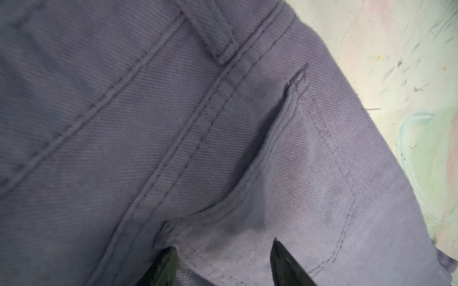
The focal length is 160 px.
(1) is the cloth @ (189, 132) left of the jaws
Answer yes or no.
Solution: yes
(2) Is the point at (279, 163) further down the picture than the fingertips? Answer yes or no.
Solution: no
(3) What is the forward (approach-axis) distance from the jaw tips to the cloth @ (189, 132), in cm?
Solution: 1.4
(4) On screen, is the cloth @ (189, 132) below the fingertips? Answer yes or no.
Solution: no
